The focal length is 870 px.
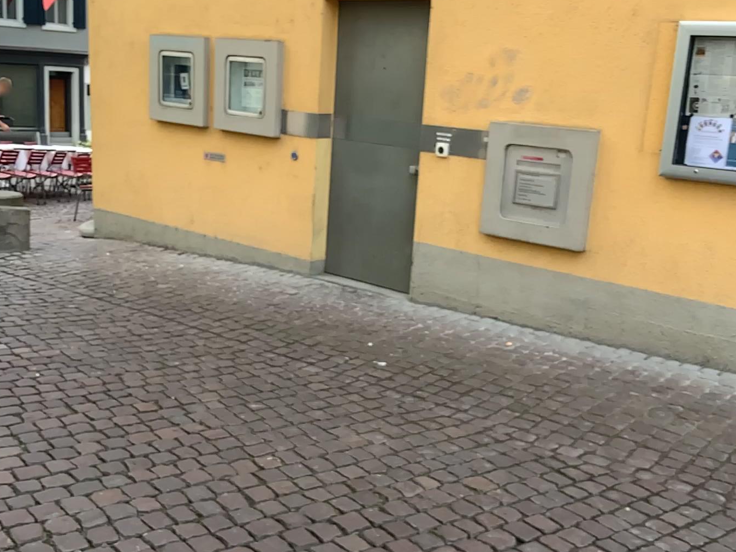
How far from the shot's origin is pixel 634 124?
4999 millimetres

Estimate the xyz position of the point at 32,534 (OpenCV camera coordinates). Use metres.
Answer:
(-0.99, 0.76, 2.56)

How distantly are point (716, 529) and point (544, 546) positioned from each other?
2.08 feet

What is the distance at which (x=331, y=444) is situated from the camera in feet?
11.1

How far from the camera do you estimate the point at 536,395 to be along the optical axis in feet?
13.5

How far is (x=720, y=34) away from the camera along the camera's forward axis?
447 centimetres

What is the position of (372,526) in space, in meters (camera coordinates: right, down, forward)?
(0.01, 0.79, 2.76)

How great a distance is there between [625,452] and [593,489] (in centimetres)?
42

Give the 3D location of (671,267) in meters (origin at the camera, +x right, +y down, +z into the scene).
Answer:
(1.70, -0.04, 4.91)

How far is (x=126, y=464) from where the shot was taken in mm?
3065

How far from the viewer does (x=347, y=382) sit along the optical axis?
13.5 feet

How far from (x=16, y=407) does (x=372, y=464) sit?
1.48m

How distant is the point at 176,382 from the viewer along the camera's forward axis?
13.0ft

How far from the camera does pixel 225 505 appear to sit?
111 inches

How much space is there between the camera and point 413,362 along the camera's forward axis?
4.51 m
